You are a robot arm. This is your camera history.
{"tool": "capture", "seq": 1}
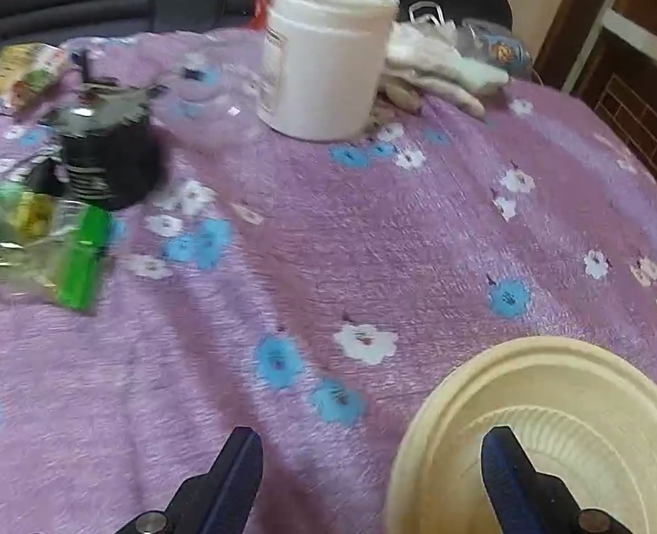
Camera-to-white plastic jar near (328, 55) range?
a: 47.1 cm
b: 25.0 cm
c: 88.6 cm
b: 25.0 cm
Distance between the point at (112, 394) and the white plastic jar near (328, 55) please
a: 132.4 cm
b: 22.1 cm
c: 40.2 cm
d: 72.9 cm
b: 22.1 cm
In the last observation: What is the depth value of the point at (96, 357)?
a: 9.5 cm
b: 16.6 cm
b: 16.6 cm
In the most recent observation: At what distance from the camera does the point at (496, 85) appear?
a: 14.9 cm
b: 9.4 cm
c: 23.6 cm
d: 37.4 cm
d: 37.4 cm
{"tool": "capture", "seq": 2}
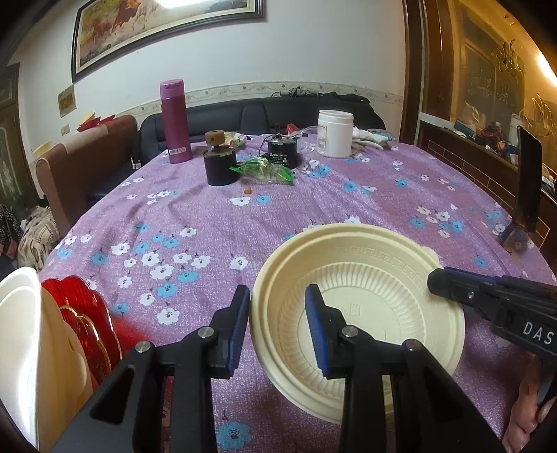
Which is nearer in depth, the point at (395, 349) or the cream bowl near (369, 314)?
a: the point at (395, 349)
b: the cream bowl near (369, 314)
a: the point at (395, 349)
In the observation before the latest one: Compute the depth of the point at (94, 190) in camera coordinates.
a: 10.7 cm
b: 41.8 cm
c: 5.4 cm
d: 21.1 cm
d: 21.1 cm
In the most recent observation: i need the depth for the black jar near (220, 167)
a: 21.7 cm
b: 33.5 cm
b: 33.5 cm
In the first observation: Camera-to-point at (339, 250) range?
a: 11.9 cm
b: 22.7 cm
b: 22.7 cm
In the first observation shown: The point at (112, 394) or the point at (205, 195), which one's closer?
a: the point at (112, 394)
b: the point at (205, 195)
a: the point at (112, 394)
